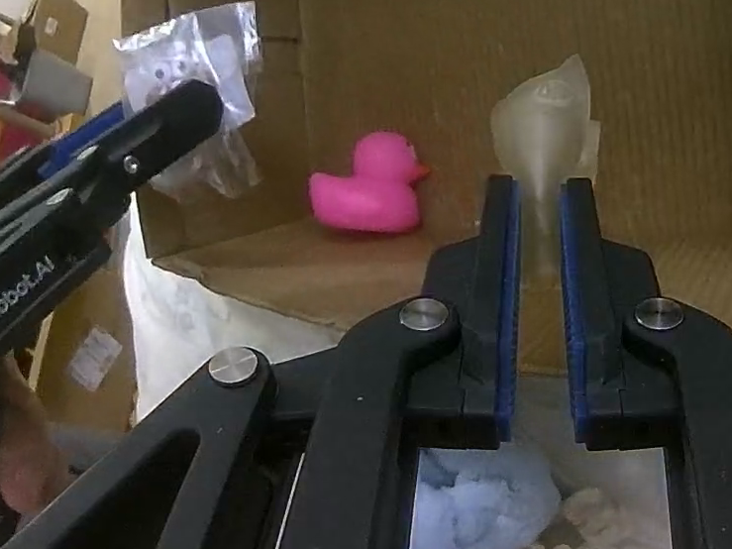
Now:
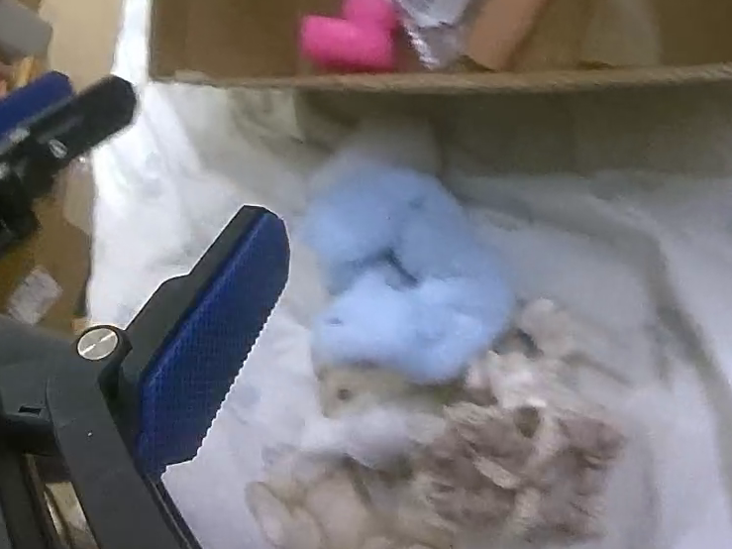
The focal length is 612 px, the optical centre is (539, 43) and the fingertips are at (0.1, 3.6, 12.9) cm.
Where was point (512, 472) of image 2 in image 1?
out of view
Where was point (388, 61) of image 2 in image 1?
[412, 224]
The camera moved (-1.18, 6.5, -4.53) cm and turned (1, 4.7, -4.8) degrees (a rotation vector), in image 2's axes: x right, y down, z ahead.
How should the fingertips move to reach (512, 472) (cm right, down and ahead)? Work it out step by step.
In image 1: out of view, so can't triangulate
Depth ≈ 17.0 cm
Right of the camera ≈ -0.9 cm
Down from the camera ≈ 14.6 cm
From the fingertips = (right, down, depth) − fingertips = (-0.9, 14.6, 17.0) − (0.1, 3.6, 12.9) = (-1.0, 11.0, 4.1) cm
Between the fingers? no
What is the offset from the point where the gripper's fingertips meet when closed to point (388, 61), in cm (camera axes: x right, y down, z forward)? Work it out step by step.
In image 1: (412, 224)
Lens distortion: small
Without the rotation = (412, 224) rotated by (-1, -4.7, 4.8) degrees = (342, 226)
Shift in y = 226 − 61 = 165 px
Pixels from centre = 226 − 43 = 183 px
Depth = (focal length × move down − pixels from centre × move ahead) / shift = (612 × 6.5 − 183 × (-4.53)) / 165 = (3978 − (-828.99)) / 165 = 4806.99 / 165 = 29.1 cm
Right of the camera ≈ -7.4 cm
Down from the camera ≈ 0.9 cm
From the fingertips = (right, down, depth) − fingertips = (-7.4, 0.9, 29.1) − (0.1, 3.6, 12.9) = (-7.5, -2.7, 16.2) cm
Between the fingers? no
